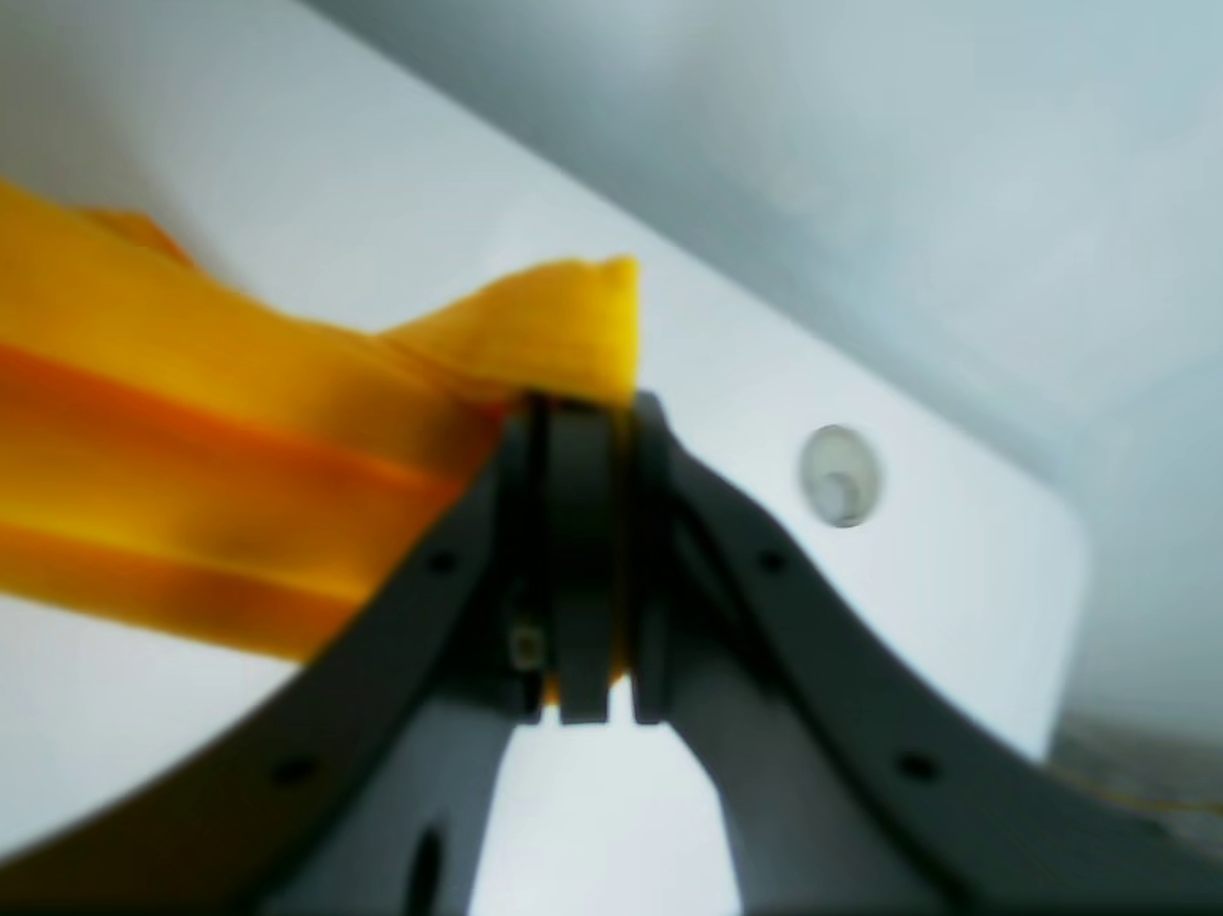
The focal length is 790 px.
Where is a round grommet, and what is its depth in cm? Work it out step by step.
Location: (840, 476)
Endpoints: (824, 426), (857, 525)
Span in pixels = √((857 − 824)² + (525 − 426)²) = 104 px
Actual span ≈ 7.2 cm
Depth = focal length × actual span / span in pixels = 790 × 7.2 / 104 = 54.7 cm
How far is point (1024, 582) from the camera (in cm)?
59.4
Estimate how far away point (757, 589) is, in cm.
7.8
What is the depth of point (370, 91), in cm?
46.0
